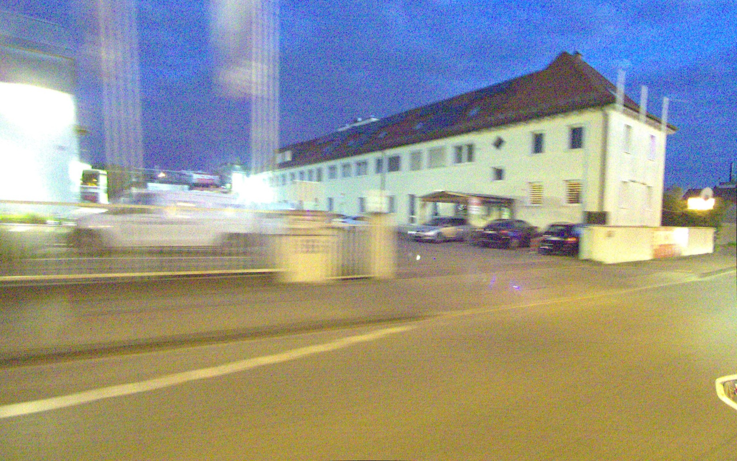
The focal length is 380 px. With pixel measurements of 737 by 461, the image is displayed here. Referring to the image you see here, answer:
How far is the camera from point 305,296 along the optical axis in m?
7.12

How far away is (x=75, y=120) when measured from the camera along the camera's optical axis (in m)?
26.9

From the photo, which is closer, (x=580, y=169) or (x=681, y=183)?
(x=580, y=169)

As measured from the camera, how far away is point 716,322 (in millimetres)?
6458

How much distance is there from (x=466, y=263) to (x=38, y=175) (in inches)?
1151

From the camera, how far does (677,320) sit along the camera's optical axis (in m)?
6.67

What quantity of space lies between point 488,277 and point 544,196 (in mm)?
14555

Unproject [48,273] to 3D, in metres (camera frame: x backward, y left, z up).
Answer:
(-7.48, 6.38, -0.77)

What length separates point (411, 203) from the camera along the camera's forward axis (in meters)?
32.0

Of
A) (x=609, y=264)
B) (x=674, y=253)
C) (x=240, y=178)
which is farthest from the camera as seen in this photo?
(x=240, y=178)

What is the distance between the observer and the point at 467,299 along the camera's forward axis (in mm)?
7739

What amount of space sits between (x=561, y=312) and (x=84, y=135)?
129 feet

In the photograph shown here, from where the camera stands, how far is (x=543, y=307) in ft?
24.7

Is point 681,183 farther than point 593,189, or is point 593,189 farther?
point 681,183

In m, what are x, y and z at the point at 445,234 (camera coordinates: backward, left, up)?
(-22.14, -4.35, -0.10)

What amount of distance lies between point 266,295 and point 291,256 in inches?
44.0

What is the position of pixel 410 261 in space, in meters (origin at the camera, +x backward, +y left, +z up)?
(-12.30, -1.29, -0.88)

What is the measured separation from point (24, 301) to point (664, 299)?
40.5 feet

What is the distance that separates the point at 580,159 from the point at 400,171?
49.5ft

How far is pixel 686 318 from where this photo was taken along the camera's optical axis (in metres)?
6.79

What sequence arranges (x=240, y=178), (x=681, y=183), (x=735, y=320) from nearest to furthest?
(x=735, y=320), (x=681, y=183), (x=240, y=178)

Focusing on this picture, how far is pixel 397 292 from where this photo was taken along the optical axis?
25.6ft

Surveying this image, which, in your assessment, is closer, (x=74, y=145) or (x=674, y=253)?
(x=674, y=253)
